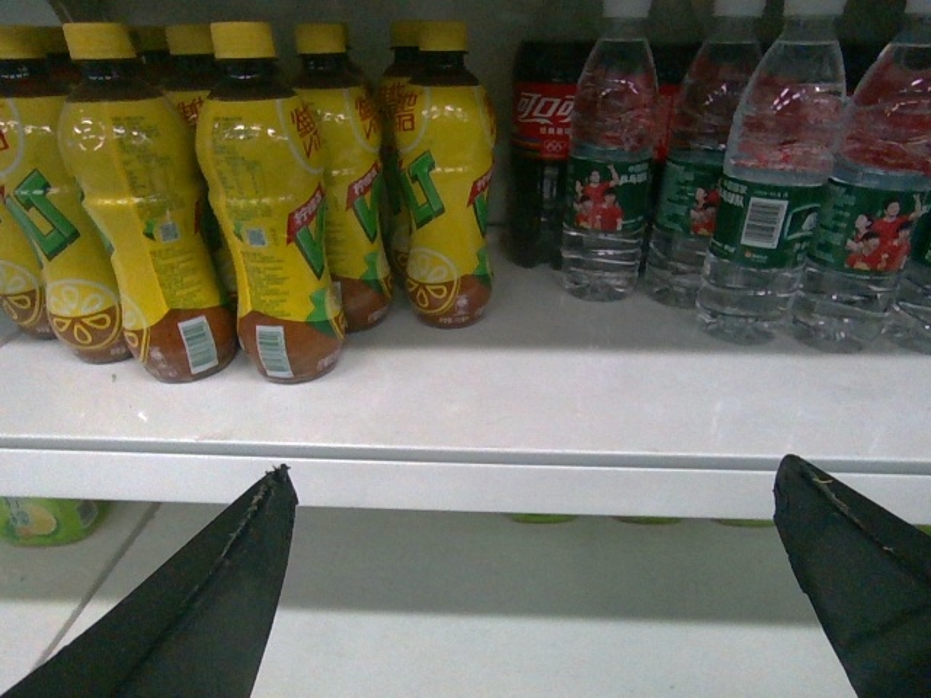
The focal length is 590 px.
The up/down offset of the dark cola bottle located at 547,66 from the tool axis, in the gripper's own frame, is 1.6 inches up.
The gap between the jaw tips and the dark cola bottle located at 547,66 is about 17.3 inches.
